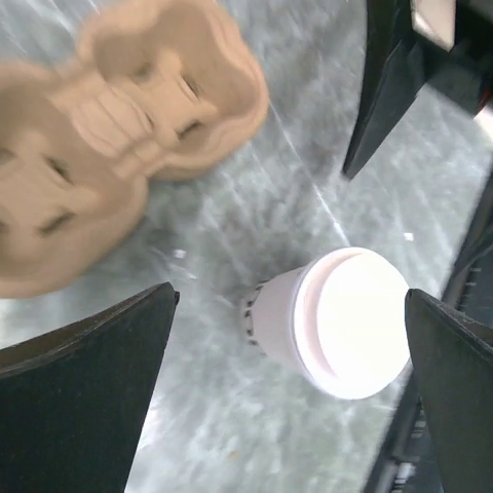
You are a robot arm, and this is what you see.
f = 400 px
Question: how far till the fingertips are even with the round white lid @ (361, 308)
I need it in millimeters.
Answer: 41 millimeters

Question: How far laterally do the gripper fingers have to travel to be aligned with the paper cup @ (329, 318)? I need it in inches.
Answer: 0.8 inches to the right

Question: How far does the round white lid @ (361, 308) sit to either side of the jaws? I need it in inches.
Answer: 1.5 inches to the right

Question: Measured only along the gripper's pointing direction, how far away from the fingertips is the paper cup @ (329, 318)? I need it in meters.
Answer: 0.029 meters

